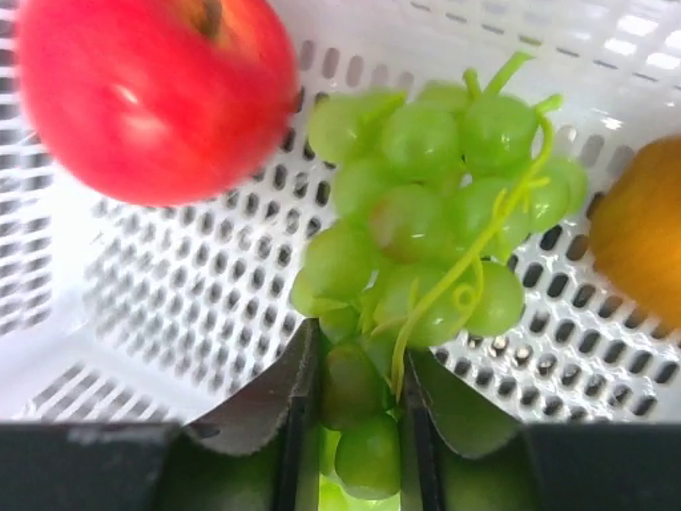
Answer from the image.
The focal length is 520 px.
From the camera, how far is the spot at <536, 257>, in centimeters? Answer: Close to 18.9 cm.
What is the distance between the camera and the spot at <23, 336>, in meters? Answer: Close to 0.245 m.
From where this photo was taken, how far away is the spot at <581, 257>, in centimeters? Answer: Depth: 18.3 cm.
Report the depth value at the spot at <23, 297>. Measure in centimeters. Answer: Estimated at 23.9 cm.
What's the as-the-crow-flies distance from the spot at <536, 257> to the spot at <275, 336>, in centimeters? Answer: My estimate is 11.6 cm.
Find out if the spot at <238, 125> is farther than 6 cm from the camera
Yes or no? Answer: yes
